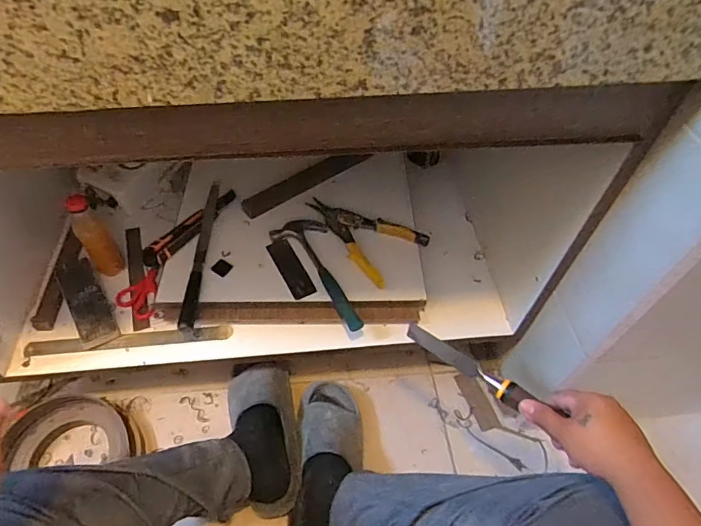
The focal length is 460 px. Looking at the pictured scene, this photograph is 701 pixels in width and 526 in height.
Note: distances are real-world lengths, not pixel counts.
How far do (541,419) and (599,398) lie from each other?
66mm

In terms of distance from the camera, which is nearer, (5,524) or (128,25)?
(128,25)

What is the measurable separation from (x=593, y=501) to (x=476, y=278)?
0.460m

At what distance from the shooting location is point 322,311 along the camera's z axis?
790 mm

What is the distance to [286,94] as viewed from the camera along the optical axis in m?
0.365

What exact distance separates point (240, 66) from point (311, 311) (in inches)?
20.03

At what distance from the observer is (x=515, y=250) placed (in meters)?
0.916

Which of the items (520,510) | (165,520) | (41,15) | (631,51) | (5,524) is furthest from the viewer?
(165,520)

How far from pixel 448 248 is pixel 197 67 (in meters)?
0.675

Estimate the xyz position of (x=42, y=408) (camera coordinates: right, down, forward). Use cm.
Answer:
(-57.2, 27.0, 82.8)

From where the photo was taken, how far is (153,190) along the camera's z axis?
0.982 meters

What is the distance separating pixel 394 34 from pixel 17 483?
1.861 ft

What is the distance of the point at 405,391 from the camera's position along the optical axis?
89.7 cm

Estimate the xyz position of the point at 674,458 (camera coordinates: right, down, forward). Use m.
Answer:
(0.628, 0.380, 0.920)

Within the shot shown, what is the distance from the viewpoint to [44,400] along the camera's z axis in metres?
0.836

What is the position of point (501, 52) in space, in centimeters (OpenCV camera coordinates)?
(11.7, -16.3, 36.1)

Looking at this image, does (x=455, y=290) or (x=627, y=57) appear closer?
(x=627, y=57)

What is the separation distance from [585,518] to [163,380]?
734 mm

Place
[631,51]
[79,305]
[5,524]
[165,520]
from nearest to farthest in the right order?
1. [631,51]
2. [5,524]
3. [165,520]
4. [79,305]

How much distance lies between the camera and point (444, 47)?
35.1 cm

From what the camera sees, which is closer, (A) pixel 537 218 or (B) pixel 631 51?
(B) pixel 631 51

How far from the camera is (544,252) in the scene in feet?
2.736

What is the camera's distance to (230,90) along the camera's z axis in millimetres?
355
